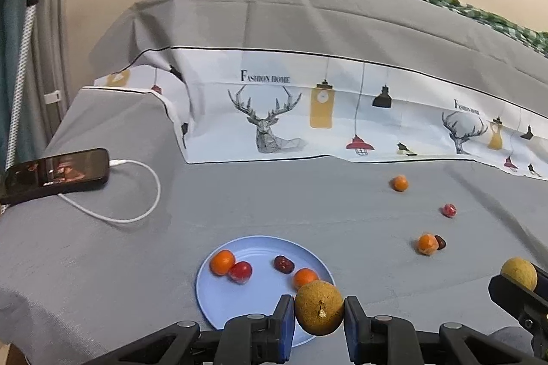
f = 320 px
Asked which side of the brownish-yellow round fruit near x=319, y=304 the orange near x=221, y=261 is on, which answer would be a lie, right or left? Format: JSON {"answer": "right"}
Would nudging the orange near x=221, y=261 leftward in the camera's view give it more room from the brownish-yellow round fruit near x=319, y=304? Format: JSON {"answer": "yes"}
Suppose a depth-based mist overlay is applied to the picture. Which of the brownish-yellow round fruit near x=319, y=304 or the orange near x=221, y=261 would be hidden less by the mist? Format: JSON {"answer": "the brownish-yellow round fruit"}
